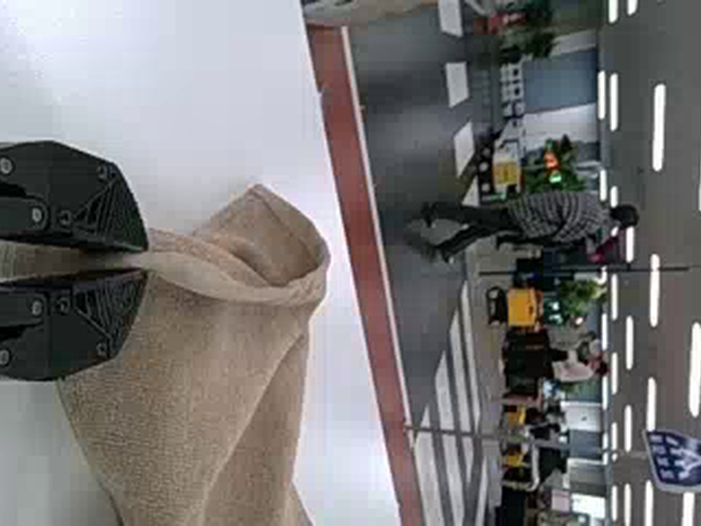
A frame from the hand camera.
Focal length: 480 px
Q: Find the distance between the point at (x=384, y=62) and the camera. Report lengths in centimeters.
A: 359.1 cm.
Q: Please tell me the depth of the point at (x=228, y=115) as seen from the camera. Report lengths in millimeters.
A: 352 mm.
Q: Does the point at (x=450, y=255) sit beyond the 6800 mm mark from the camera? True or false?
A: False.
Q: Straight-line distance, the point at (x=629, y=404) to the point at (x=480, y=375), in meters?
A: 4.333 m.
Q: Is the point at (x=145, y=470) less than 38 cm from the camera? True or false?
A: True.
